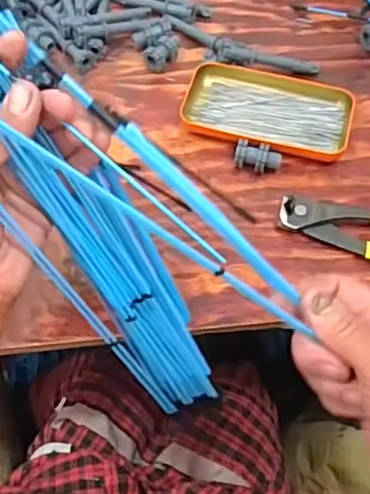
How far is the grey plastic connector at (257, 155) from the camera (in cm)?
50.8
